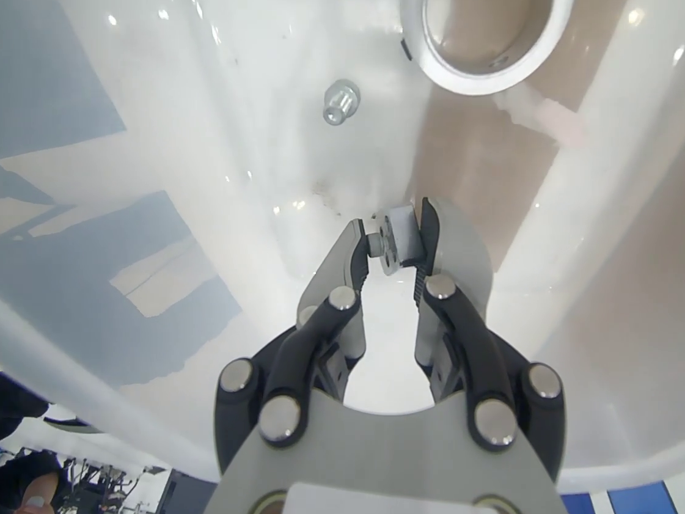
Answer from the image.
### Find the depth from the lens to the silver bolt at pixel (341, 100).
113mm

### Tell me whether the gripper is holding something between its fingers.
Yes, it is.

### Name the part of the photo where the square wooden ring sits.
The ring at the top right of the photo is round and looks metallic, not square and wooden.

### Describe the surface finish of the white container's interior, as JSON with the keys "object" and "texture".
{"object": "white container interior", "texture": "smooth and glossy"}

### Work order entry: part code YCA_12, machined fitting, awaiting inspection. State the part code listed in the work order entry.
The part code listed is YCA_12.

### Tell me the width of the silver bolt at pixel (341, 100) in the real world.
14mm

